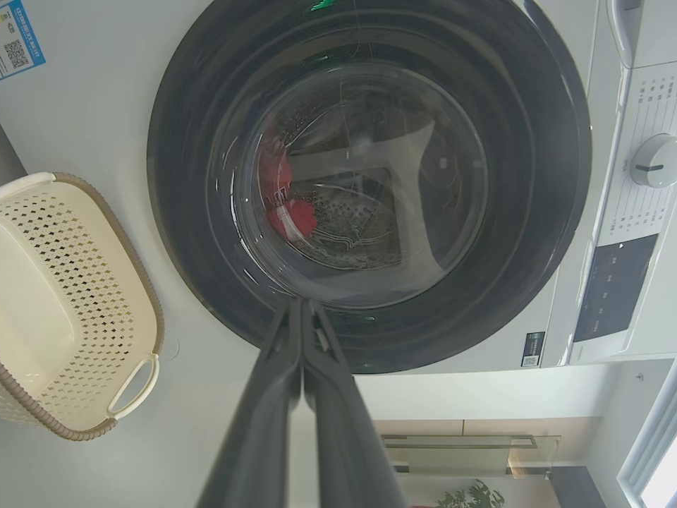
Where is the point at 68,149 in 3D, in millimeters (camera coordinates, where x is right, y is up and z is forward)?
(-308, 120, 351)

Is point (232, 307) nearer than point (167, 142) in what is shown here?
No

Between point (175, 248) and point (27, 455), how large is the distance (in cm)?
35.1

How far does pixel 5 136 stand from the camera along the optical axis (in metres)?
0.347

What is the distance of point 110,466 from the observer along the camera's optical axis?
537 millimetres

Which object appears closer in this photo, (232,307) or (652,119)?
(652,119)

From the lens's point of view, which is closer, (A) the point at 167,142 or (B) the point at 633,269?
(A) the point at 167,142

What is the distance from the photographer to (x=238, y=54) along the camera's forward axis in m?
0.306

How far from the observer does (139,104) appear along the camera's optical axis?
33.2 cm

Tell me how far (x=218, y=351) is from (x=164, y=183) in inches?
11.16

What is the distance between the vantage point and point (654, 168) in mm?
343

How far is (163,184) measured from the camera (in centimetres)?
34.2

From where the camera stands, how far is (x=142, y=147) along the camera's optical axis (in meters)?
0.355

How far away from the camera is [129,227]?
1.322 ft

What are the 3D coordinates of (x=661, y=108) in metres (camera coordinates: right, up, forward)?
(0.272, 0.124, 0.310)

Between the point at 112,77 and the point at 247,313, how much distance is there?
30.4 cm

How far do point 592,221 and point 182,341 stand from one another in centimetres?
53.9

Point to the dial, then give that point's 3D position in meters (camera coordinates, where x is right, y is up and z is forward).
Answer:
(659, 161), at (0.293, 0.085, 0.340)
